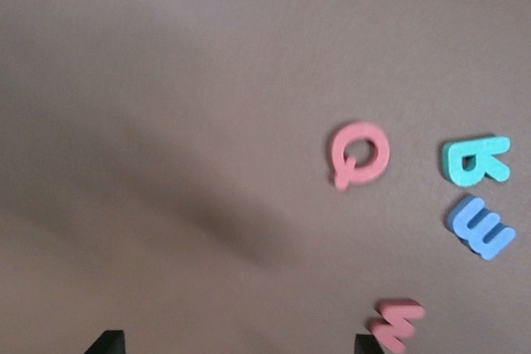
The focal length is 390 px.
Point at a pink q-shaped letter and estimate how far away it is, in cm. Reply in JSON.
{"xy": [347, 173], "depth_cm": 21.7}
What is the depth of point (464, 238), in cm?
22.7
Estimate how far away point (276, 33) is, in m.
0.204
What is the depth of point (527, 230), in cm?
23.3
